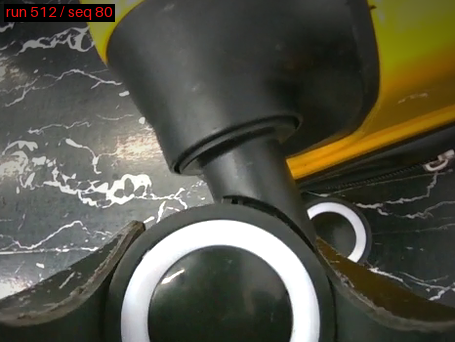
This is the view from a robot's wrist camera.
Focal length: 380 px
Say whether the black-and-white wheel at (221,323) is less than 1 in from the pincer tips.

nope

